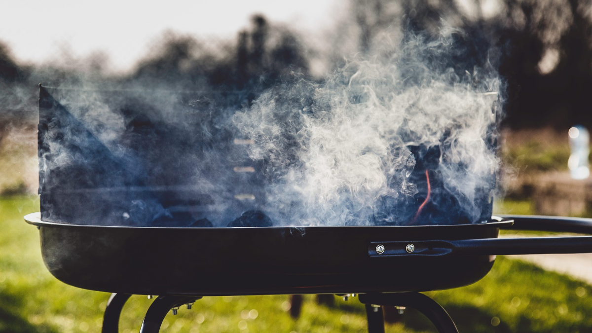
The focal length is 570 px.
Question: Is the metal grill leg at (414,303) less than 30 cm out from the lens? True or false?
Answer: False

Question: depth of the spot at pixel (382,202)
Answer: About 58.4 cm

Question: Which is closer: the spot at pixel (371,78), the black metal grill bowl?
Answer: The black metal grill bowl

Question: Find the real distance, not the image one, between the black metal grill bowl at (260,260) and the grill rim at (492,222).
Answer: About 22.2 cm

